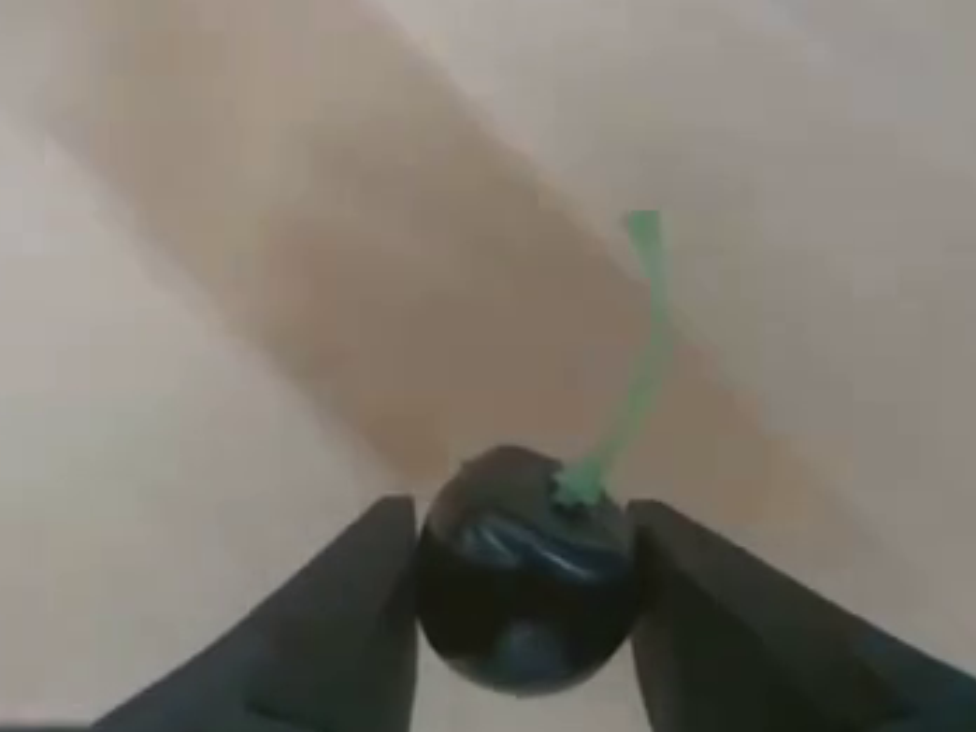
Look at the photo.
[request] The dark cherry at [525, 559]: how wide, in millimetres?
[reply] 24 millimetres
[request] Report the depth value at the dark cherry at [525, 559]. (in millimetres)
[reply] It's 92 millimetres away.
